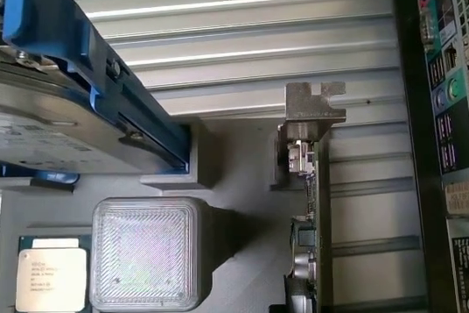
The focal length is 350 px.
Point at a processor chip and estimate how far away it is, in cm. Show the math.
Position in the image: (51, 273)
Endpoints: (51, 248), (51, 312)
Span in pixels = 312 − 248 = 64 px
Physical span ≈ 3.8 cm
Depth = focal length × physical span / span in pixels = 350 × 3.8 / 64 = 20.8 cm
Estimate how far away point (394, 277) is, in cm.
22.2
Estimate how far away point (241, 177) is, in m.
0.231
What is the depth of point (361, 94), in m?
0.235
